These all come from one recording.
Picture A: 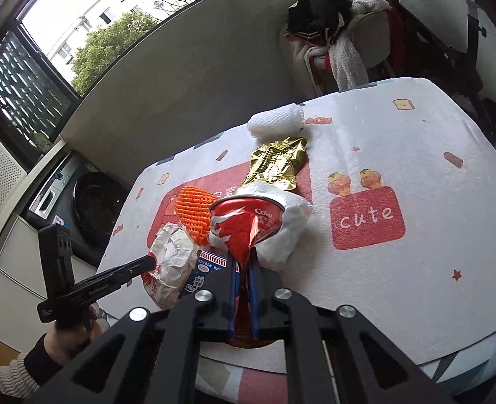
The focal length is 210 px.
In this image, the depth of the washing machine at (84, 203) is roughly 83.1 centimeters.
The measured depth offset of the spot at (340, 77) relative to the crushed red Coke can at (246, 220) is 57.2 centimeters.
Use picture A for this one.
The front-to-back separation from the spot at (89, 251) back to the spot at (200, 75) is 23.6 centimeters.
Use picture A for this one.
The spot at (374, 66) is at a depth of 68.8 centimeters.
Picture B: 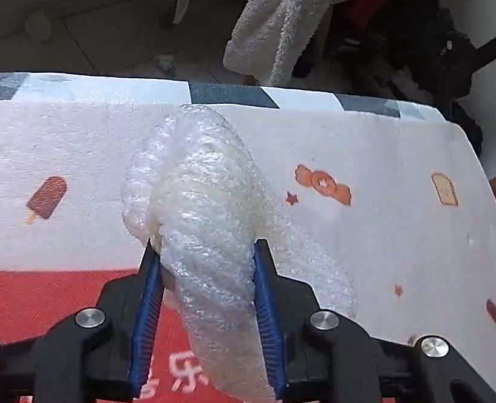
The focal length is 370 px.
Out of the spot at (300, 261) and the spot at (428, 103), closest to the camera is the spot at (300, 261).
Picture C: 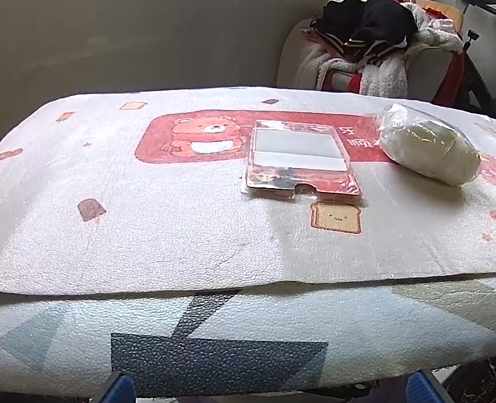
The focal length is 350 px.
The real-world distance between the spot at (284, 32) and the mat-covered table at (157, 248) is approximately 133.1 centimeters.
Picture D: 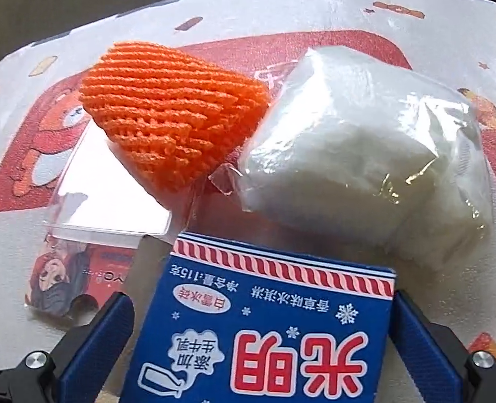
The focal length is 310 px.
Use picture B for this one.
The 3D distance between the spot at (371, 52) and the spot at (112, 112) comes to 120.5 centimeters.
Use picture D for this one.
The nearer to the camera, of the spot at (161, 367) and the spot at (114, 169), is the spot at (161, 367).
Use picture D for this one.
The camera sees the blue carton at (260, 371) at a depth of 8.9 centimeters.
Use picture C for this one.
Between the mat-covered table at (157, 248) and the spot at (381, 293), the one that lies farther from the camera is the mat-covered table at (157, 248).
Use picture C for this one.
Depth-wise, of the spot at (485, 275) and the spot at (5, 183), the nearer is the spot at (485, 275).
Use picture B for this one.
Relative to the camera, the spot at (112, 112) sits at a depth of 29.7 centimeters.
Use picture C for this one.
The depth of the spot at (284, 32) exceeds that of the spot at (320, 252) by 109.6 centimeters.
